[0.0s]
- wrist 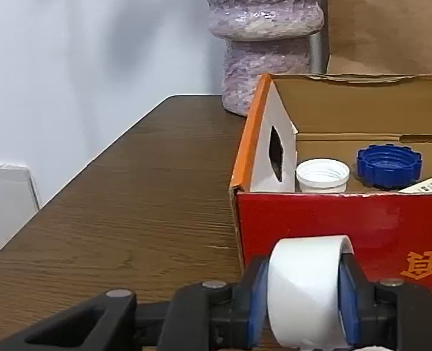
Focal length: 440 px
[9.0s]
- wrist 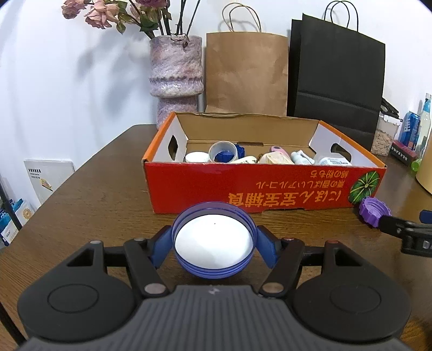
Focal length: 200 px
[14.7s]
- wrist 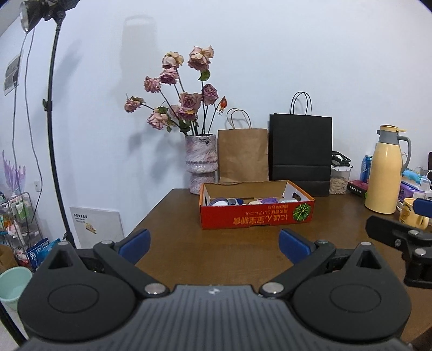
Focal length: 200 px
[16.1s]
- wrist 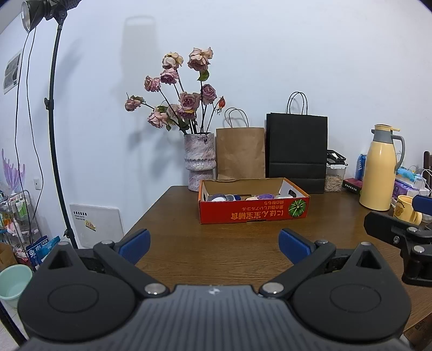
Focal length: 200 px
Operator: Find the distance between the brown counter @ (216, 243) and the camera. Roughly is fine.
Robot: Approximately 47 cm.
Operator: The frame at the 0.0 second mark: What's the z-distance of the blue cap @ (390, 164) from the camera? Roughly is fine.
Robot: Approximately 33 cm.
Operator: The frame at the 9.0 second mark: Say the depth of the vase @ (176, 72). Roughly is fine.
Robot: Approximately 39 cm.
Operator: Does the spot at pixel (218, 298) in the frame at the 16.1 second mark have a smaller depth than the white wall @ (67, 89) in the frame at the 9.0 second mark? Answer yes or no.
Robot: Yes.
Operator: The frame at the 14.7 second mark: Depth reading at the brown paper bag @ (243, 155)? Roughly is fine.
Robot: Approximately 82 cm.
